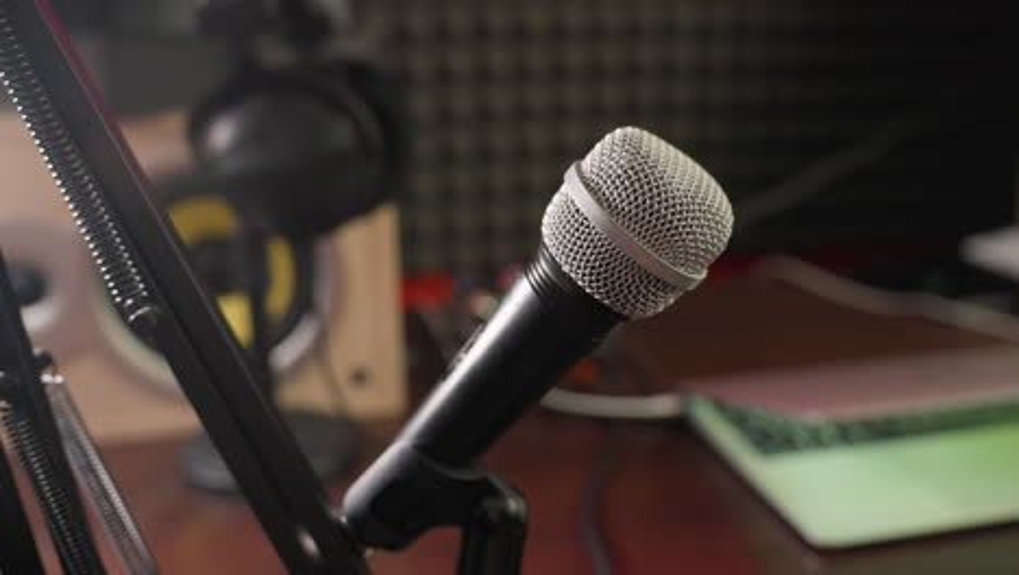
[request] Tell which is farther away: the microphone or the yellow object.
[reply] The yellow object
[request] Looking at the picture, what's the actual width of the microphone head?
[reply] 0.057 meters
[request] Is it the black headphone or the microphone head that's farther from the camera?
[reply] The black headphone
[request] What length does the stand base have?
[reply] 0.094 meters
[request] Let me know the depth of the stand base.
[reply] 0.619 meters
